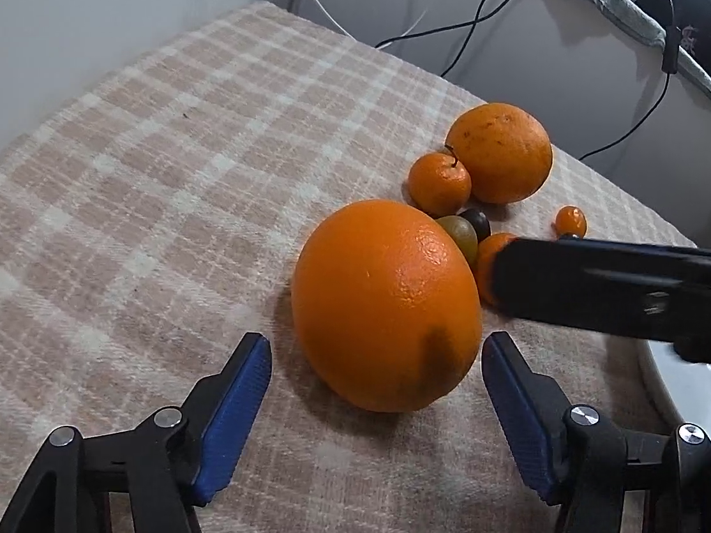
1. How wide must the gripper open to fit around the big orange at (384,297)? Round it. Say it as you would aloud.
six centimetres
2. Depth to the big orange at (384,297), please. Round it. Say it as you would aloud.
eleven centimetres
